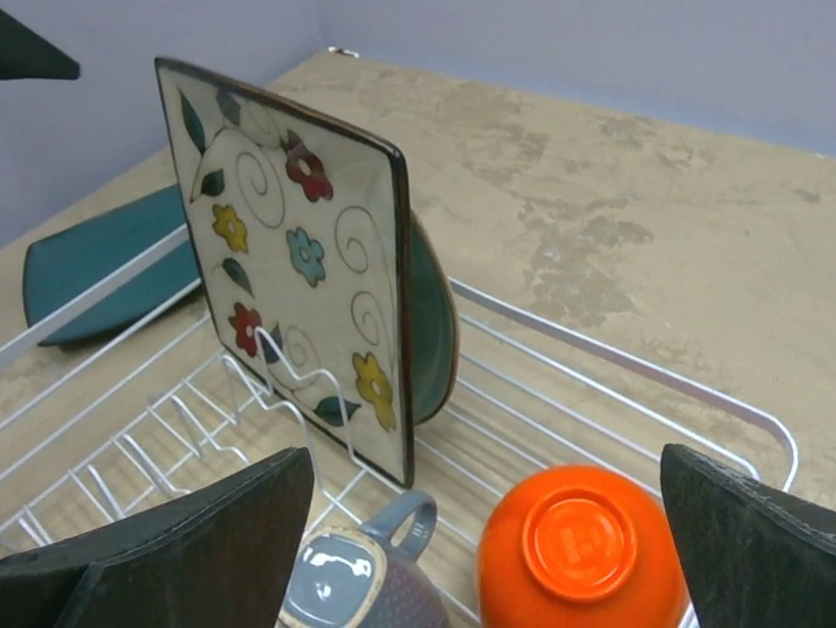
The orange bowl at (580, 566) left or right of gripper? Right
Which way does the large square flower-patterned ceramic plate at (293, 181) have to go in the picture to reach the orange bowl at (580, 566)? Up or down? Down
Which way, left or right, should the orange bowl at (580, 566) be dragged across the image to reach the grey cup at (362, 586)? Left
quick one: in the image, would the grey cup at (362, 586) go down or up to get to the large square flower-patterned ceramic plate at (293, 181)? Up
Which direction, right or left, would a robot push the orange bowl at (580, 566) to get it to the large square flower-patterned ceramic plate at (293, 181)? Left
